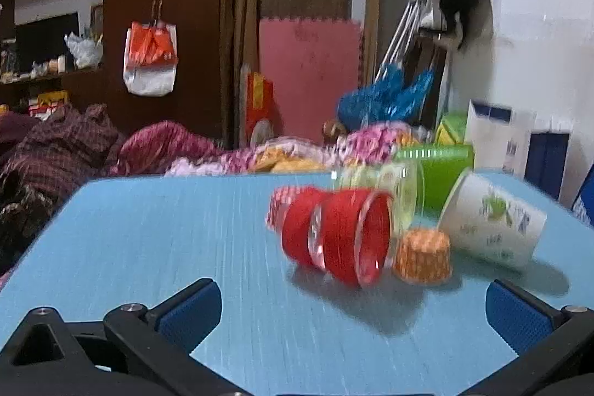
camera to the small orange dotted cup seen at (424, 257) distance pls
28.3 centimetres
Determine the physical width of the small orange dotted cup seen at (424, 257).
4.1 centimetres
